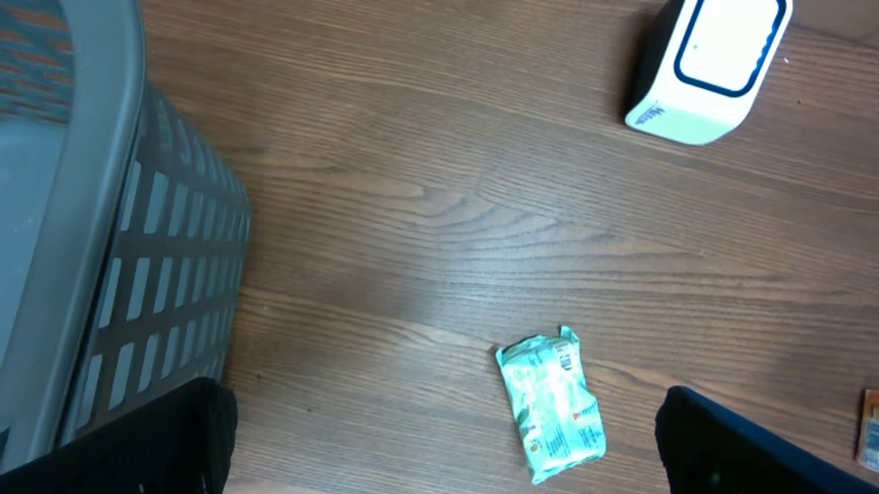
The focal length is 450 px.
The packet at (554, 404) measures 2.7 inches across.
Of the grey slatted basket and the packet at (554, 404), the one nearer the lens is the grey slatted basket.
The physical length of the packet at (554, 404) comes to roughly 4.4 inches.
